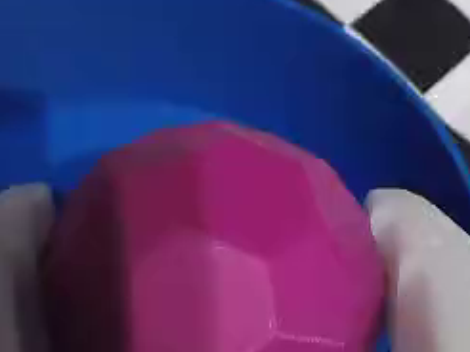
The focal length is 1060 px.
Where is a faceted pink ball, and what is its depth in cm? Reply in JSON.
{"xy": [213, 272], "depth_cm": 9.6}
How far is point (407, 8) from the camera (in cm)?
20.4
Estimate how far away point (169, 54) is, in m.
0.174
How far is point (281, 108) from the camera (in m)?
0.175
